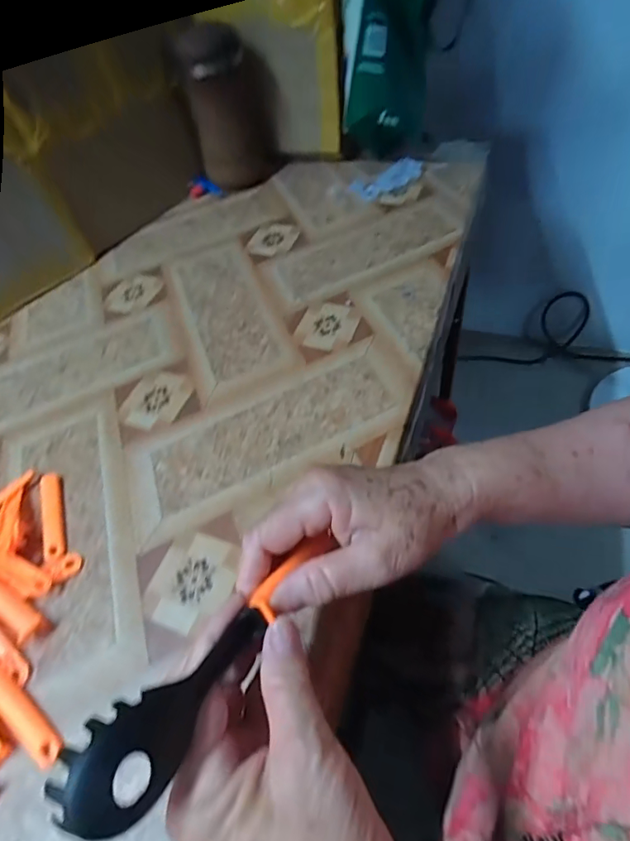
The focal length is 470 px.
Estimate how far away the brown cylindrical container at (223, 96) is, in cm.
62.2
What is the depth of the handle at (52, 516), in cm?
35.6
